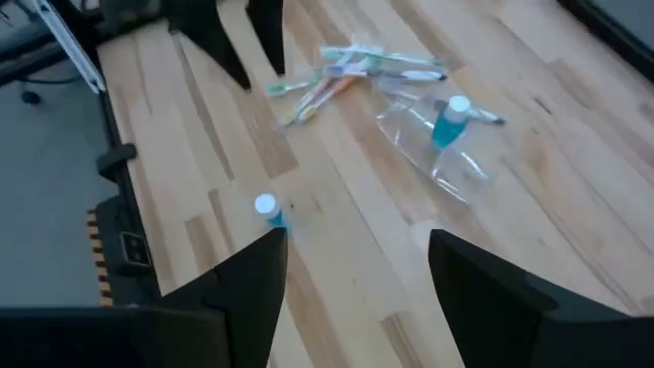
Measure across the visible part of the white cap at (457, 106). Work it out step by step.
Real span ≈ 3.1 cm
Opposite edges: (453, 121), (461, 95)
Span in the image = √((461 - 453)² + (121 - 95)²) = 27 px
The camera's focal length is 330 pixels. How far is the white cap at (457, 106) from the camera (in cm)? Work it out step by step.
Distance from the camera = focal length × real span / span in the image = 330 × 3.1 / 27 = 37.9 cm
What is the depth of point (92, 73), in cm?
55.2
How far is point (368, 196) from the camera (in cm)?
44.1
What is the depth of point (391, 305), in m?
0.39
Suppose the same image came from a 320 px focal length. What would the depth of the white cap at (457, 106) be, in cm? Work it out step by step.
Distance from the camera = focal length × real span / span in the image = 320 × 3.1 / 27 = 36.7 cm
